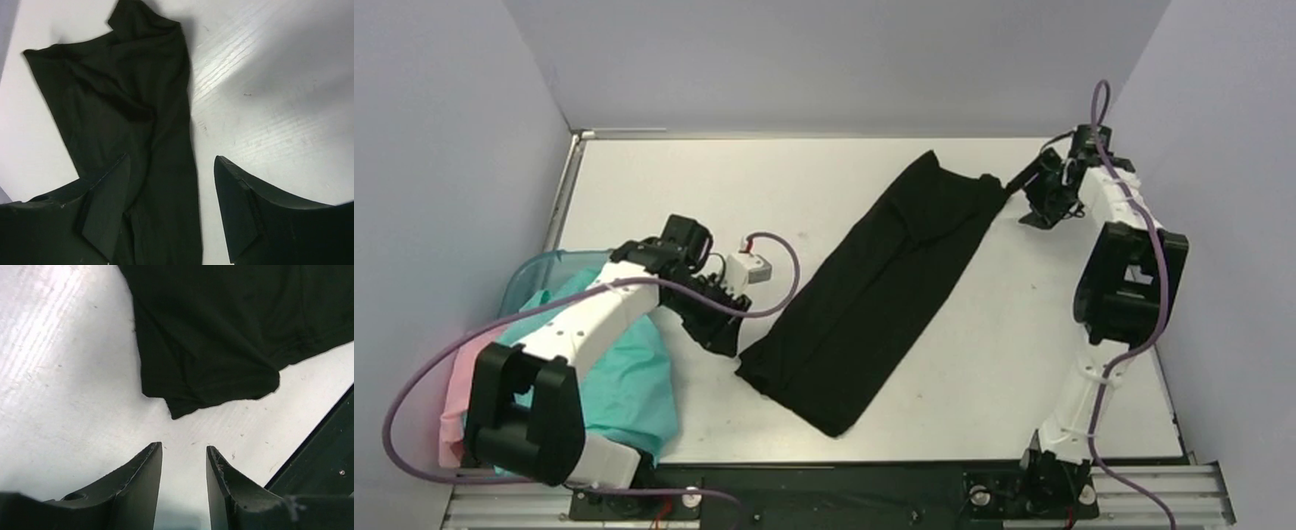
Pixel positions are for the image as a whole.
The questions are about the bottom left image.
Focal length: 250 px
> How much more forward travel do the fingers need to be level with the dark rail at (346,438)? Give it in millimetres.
around 95mm
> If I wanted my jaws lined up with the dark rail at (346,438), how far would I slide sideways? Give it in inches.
right by 7.4in
